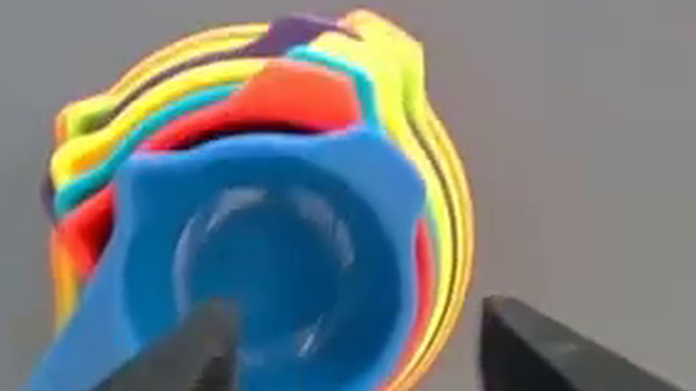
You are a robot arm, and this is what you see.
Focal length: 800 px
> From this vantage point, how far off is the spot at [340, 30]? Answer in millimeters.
156
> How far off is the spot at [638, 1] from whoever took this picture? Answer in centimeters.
21.8
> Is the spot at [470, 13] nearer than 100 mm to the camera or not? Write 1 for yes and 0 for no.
0
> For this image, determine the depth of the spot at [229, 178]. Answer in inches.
5.5
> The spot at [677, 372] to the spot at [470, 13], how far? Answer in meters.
0.115
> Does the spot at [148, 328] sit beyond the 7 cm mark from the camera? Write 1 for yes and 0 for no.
1
